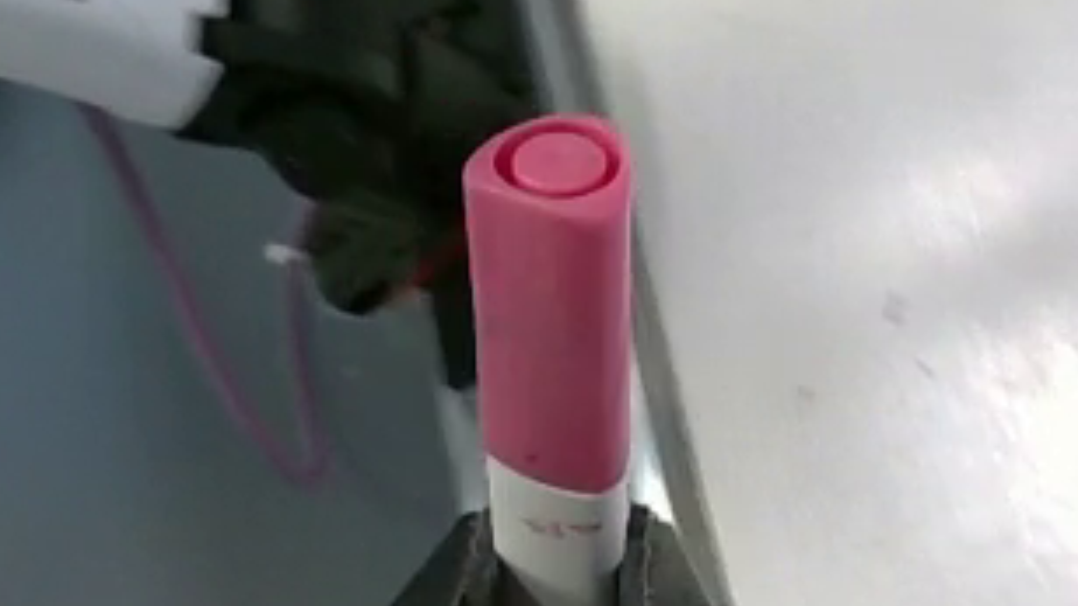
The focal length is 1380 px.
Q1. For my lab report, what is the width of the pink cap?
A1. 1.2 cm

Q2. Where along the depth axis is the pink cap, counting from the camera?
1) 9.7 cm
2) 4.6 cm
A2. 1

